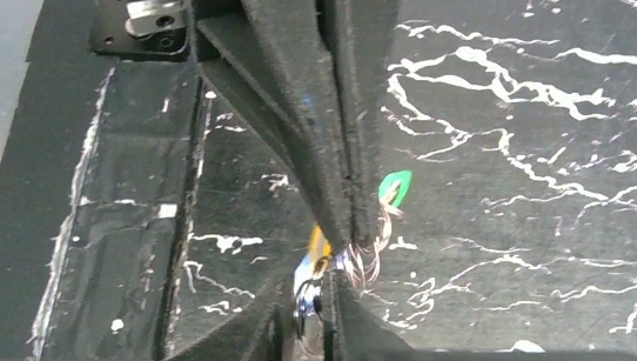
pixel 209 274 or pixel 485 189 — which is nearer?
pixel 209 274

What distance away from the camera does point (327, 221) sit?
150mm

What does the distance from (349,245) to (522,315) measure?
0.630 feet

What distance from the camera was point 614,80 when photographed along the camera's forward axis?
371mm

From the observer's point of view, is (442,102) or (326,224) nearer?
(326,224)

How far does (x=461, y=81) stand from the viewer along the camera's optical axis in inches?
14.49

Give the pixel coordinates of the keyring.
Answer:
(368, 265)

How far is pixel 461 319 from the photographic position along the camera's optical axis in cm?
29.2

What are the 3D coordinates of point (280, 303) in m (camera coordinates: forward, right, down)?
(0.111, -0.008, 0.027)

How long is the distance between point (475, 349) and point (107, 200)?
242mm

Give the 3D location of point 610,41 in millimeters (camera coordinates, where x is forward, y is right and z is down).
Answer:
(387, 223, -105)

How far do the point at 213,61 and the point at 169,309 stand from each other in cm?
17.5

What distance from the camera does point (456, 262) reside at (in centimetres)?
30.7

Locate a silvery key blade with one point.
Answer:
(308, 300)

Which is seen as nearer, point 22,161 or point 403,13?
point 22,161

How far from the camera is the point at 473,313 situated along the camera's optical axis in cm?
29.3

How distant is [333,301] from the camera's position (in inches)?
4.40

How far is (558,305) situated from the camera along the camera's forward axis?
29.6 cm
